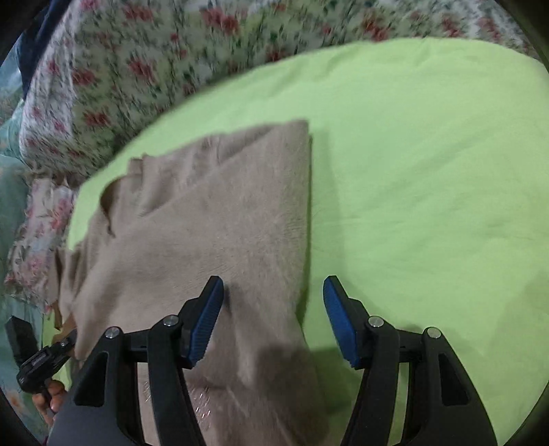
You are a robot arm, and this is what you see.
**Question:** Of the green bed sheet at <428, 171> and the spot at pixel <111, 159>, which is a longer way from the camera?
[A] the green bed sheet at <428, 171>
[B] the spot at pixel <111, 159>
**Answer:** B

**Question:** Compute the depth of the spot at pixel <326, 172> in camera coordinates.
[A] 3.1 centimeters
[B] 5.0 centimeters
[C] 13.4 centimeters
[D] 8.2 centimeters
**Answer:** C

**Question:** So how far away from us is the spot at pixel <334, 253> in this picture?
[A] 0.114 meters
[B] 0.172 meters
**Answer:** A

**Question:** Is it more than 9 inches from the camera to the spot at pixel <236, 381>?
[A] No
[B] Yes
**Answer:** A

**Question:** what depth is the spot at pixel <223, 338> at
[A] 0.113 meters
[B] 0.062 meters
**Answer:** A

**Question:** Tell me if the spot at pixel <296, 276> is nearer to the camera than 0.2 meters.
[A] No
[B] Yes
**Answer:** B

